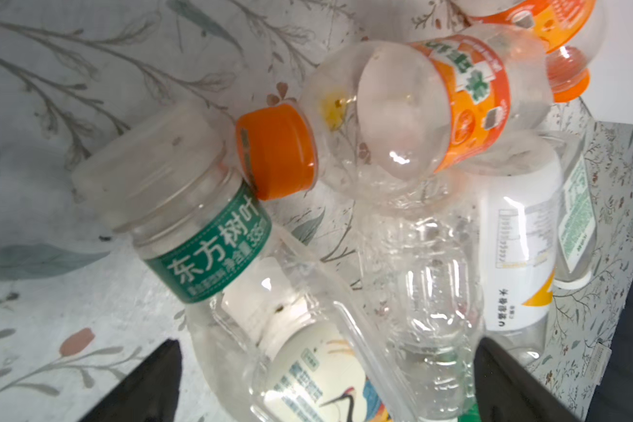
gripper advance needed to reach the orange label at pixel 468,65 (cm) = 7.4
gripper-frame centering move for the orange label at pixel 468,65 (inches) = 2.4 right and 2.6 up
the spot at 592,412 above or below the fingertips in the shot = below
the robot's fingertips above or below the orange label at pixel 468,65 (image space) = below
